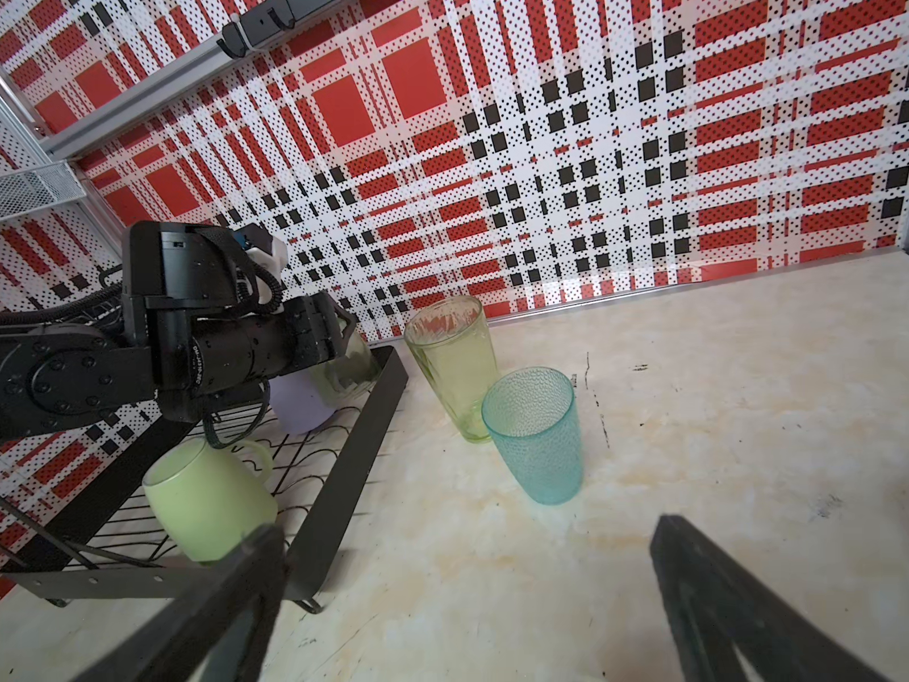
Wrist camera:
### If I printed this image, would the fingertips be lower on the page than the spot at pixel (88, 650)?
No.

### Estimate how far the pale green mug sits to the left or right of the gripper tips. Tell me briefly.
Roughly 23.9 cm left for the pale green mug.

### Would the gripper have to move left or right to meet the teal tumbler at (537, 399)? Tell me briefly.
From what I can see, right.

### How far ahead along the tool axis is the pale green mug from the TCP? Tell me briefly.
Close to 18.7 cm.

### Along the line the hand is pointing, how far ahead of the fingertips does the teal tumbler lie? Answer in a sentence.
I'd say 22.5 cm.

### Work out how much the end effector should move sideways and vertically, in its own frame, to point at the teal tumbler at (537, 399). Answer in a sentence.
Shift 6.2 cm right and 11.6 cm down.

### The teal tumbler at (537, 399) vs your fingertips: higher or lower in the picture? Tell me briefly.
In the picture, the teal tumbler at (537, 399) appears higher than the fingertips.

